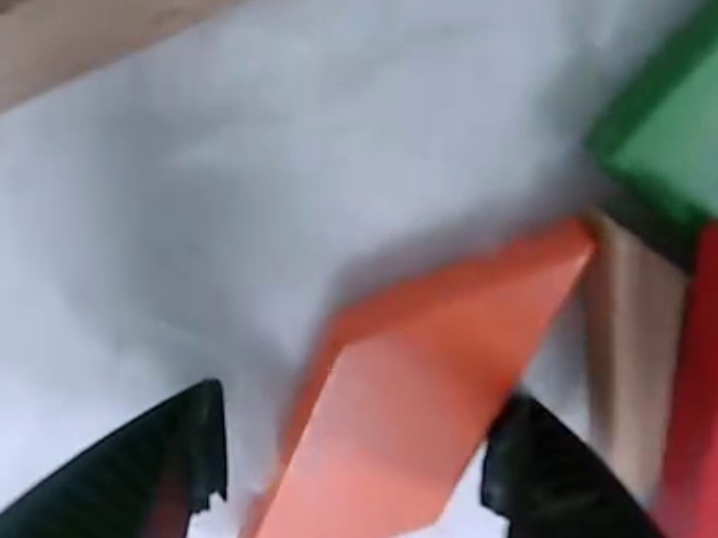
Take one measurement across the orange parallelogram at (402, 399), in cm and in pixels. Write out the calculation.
Real size ≈ 2.9 cm
Endpoints: (317, 349), (480, 445)
Apparent size = √((480 − 317)² + (445 − 349)²) = 189 px
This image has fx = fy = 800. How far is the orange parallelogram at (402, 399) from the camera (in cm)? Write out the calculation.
Depth = focal length × real size / apparent size = 800 × 2.9 / 189 = 12.3 cm
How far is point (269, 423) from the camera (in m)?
0.12
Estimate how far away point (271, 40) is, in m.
0.10
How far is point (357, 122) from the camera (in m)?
0.10
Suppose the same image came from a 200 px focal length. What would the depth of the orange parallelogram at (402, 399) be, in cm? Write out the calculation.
Depth = focal length × real size / apparent size = 200 × 2.9 / 189 = 3.1 cm
